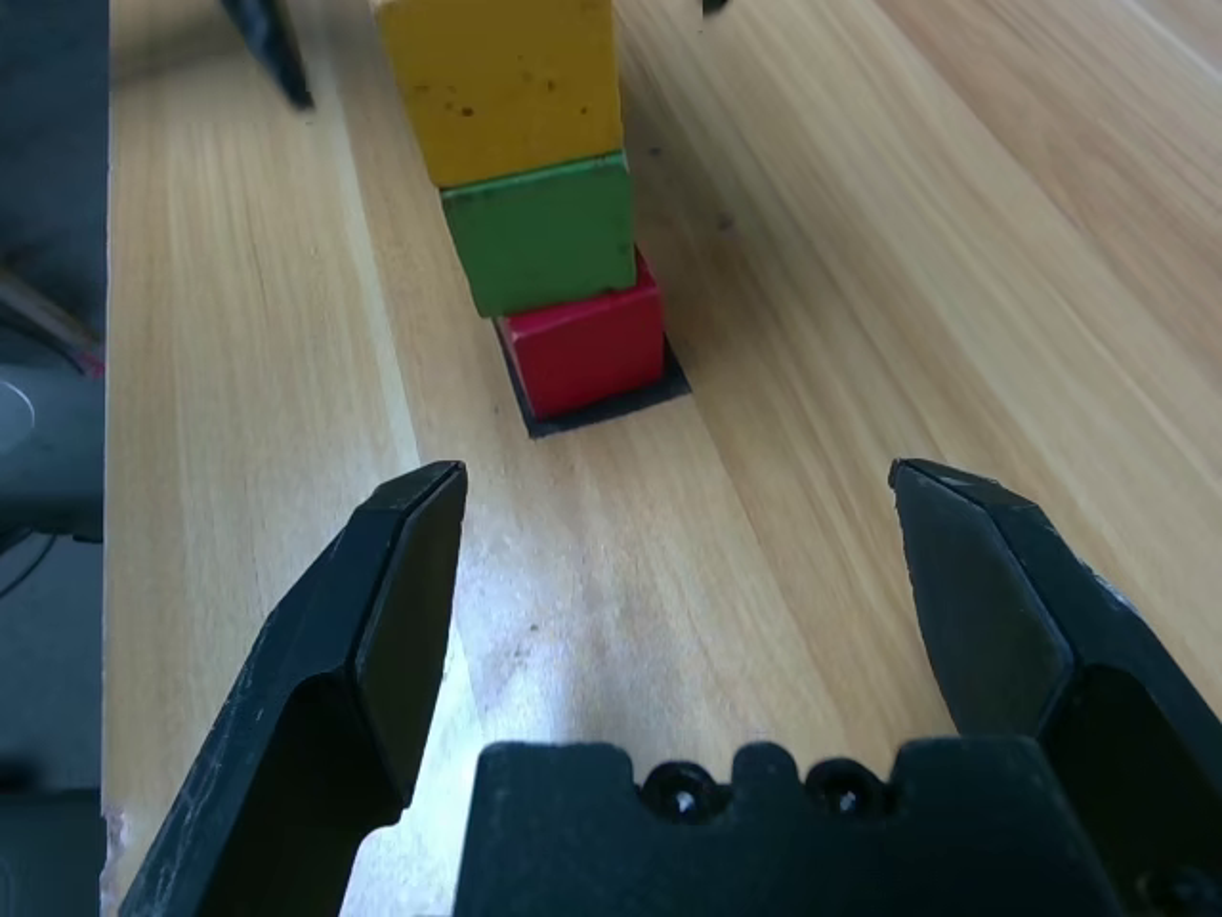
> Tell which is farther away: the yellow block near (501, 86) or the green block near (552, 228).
The green block.
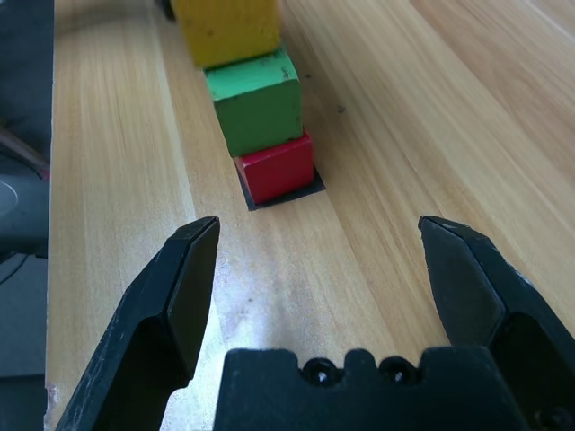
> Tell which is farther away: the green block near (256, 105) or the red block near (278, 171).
The red block.
